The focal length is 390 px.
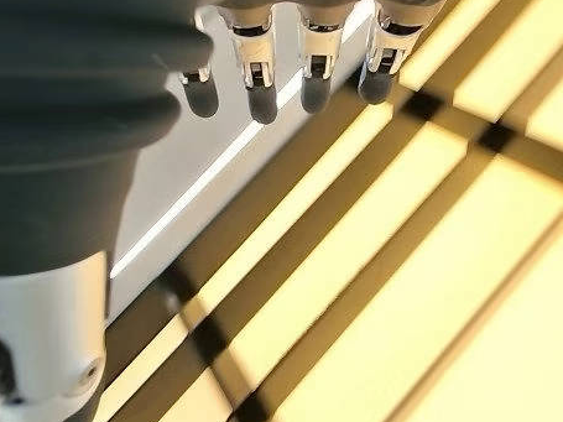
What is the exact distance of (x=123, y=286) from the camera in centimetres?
85.0

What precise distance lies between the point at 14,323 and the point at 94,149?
0.124 feet

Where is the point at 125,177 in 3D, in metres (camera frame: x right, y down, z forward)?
(-0.028, -0.006, 0.068)

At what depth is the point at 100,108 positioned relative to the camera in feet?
0.20

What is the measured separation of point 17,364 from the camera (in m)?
0.07

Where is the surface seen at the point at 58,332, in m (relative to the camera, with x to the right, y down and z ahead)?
(-0.044, 0.024, 0.075)

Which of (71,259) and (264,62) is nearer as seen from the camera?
(71,259)

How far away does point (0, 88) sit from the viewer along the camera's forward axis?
0.05m

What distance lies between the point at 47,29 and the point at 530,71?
0.96 meters

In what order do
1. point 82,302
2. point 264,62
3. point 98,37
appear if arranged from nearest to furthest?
point 98,37, point 82,302, point 264,62

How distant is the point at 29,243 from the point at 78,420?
0.156 ft

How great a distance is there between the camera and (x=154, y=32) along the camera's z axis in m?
0.06

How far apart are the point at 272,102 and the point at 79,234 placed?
13.6 centimetres

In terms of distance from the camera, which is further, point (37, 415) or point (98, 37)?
point (37, 415)

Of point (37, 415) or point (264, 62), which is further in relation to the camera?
point (264, 62)

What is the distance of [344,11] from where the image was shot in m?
0.12

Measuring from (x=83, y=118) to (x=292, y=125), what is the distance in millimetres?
846

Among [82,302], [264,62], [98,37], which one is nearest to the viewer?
[98,37]

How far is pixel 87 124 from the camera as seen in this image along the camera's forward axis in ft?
0.19

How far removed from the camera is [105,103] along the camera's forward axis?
6.0 centimetres

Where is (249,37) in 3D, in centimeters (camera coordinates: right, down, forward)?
(-1.3, -6.7, 15.2)

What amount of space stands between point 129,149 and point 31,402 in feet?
0.19

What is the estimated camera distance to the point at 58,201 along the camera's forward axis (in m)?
0.06
